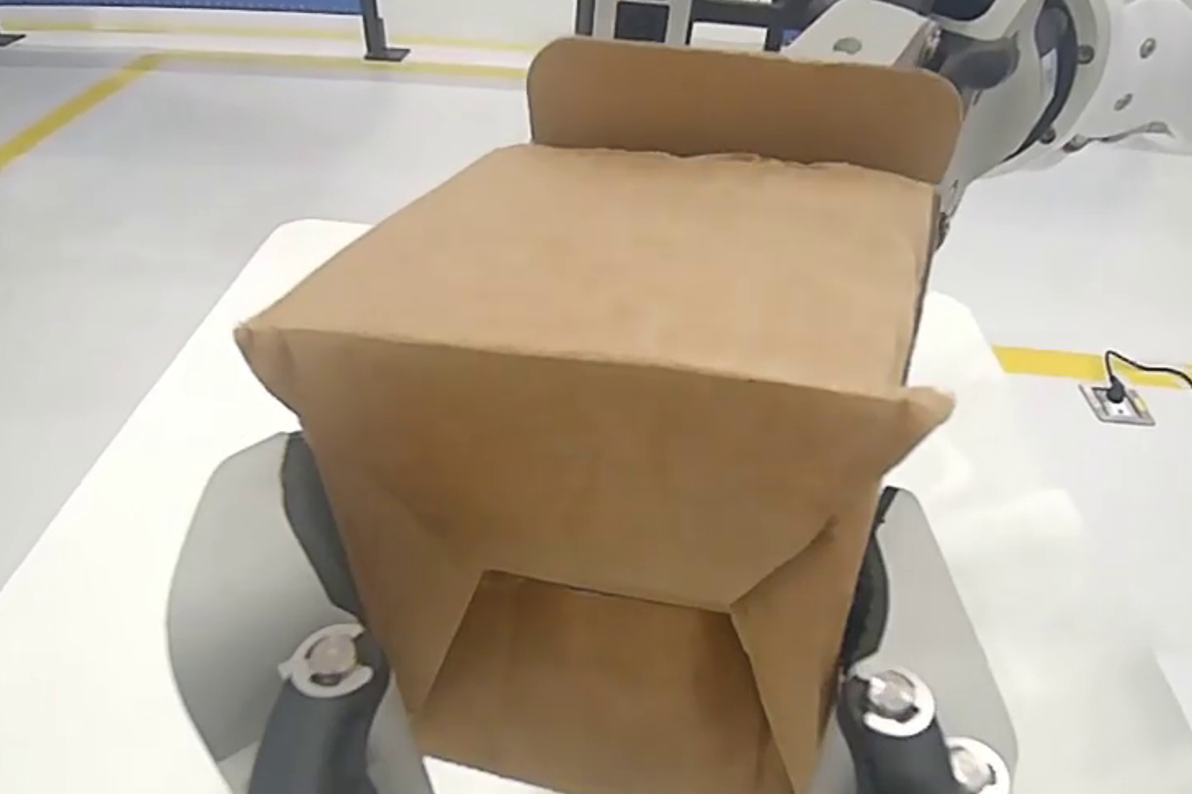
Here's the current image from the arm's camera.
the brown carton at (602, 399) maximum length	12.0 centimetres
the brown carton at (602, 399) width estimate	7.1 centimetres
